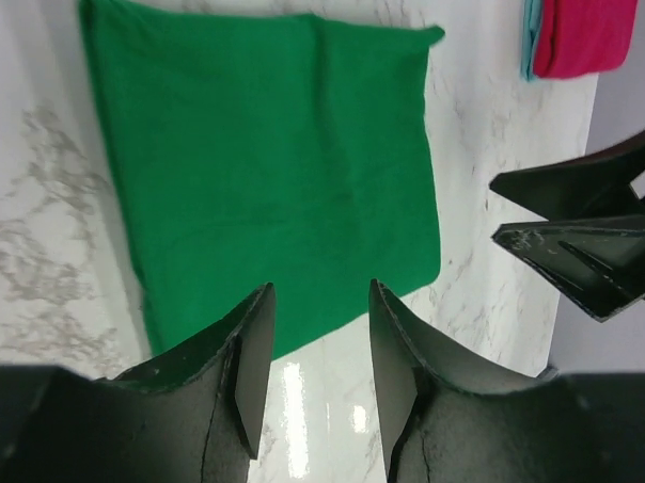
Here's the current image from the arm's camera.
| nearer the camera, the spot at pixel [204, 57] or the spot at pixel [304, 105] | the spot at pixel [204, 57] |
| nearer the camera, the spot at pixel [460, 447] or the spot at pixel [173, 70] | the spot at pixel [460, 447] |
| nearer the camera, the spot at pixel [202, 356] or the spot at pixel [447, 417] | the spot at pixel [447, 417] |
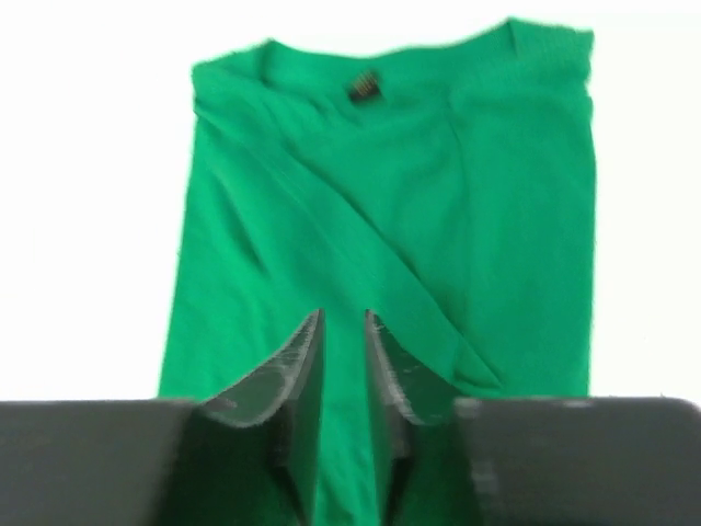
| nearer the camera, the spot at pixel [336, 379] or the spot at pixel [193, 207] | the spot at pixel [336, 379] |
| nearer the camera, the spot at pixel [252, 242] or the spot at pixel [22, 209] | the spot at pixel [252, 242] |
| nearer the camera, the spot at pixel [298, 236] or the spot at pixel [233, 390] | the spot at pixel [233, 390] |
